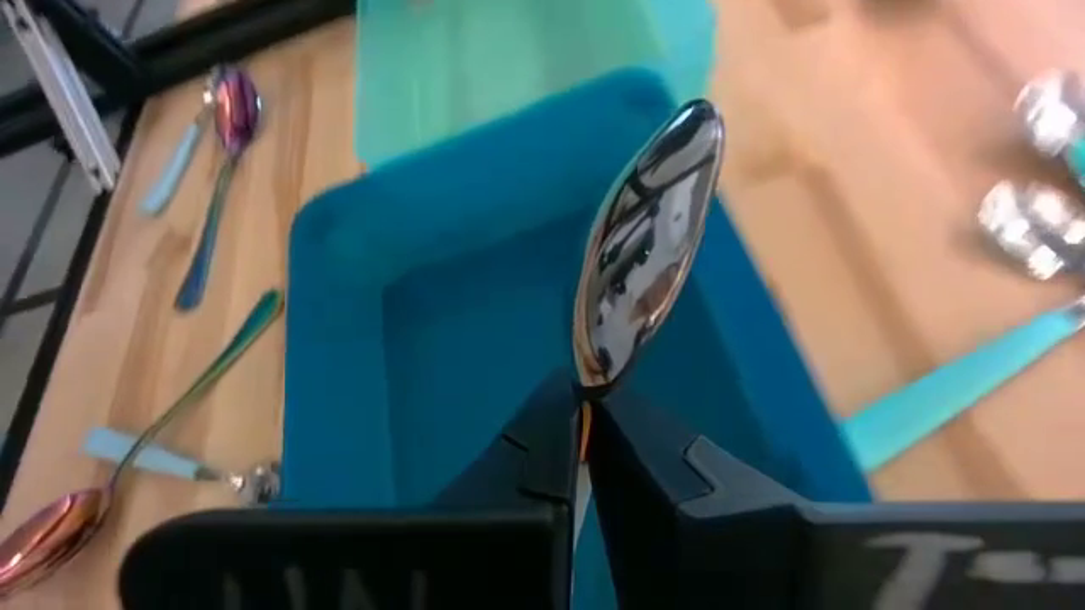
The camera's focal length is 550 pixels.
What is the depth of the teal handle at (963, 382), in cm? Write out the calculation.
Physical size ≈ 1.6 cm
Opposite edges: (951, 362), (974, 401)
Size in the image = sqrt((974 - 951)^2 + (401 - 362)^2) = 45 px
Distance = focal length * physical size / size in the image = 550 * 1.6 / 45 = 19.6 cm
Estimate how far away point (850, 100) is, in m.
0.28
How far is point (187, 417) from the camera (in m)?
0.31
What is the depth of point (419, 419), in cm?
27.0
